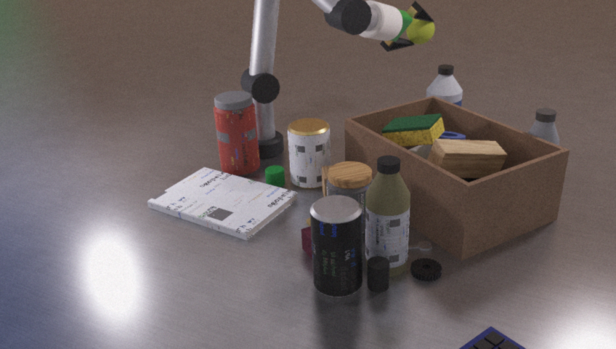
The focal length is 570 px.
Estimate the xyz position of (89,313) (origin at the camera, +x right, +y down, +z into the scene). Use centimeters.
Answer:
(-28.4, 18.1, 73.7)

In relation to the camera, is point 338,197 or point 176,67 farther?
point 176,67

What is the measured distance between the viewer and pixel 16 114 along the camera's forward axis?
143.3cm

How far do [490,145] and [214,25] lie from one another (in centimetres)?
160.5

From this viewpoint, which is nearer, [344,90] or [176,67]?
[344,90]

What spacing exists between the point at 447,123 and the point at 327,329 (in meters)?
0.506

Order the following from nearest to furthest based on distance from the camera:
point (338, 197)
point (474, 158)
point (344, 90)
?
point (338, 197)
point (474, 158)
point (344, 90)

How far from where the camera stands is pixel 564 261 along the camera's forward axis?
2.599 feet

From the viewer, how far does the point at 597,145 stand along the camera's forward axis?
1.121m

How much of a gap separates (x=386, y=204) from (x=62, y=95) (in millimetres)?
1161

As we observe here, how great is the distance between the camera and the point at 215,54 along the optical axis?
1.873m

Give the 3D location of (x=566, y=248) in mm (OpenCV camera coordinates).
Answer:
(375, 107, 820)

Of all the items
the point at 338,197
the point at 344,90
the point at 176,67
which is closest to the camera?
the point at 338,197

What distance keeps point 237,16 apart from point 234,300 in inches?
73.74

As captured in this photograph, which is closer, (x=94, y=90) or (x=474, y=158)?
(x=474, y=158)

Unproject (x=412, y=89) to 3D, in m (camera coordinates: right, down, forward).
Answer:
(0.272, -0.219, 1.468)

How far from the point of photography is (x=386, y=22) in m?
1.009

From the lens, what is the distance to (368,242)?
77.3 cm

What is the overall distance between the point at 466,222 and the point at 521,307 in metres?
0.130

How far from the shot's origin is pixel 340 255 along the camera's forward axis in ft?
2.324

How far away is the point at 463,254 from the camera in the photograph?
801 mm

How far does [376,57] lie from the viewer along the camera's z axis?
1.750 m

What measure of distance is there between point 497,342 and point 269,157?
615 mm
